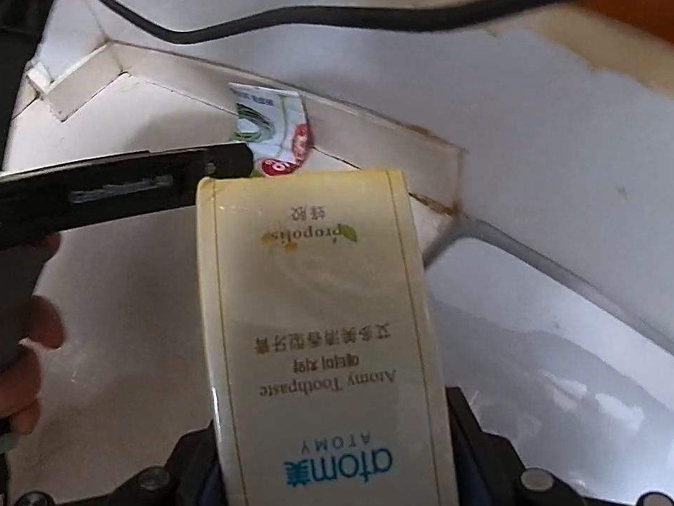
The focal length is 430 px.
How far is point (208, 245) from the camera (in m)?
0.094
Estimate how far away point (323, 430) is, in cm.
8.6
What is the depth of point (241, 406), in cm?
8.6
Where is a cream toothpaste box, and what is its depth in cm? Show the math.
Location: (321, 350)
Edges: (215, 425), (443, 395)
Apparent size = √((443 − 215)² + (425 − 395)²) = 230 px
Actual size ≈ 4.9 cm
Depth = focal length × actual size / apparent size = 430 × 4.9 / 230 = 9.2 cm
